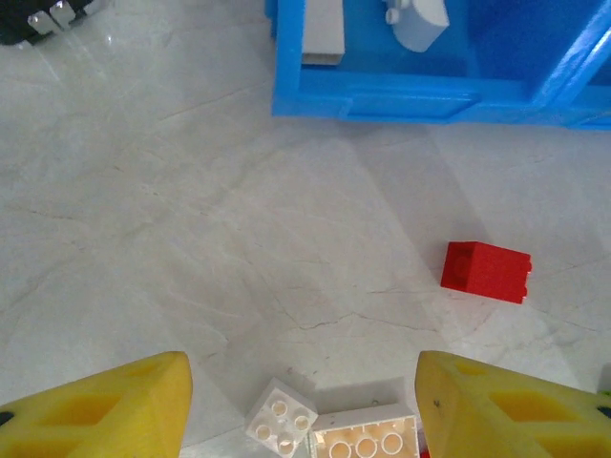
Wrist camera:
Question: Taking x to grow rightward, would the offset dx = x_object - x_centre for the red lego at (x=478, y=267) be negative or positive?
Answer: Positive.

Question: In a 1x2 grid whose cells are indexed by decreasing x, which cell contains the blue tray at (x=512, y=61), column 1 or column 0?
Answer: Column 0.

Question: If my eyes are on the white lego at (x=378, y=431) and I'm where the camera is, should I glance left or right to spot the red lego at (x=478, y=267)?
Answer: Right.

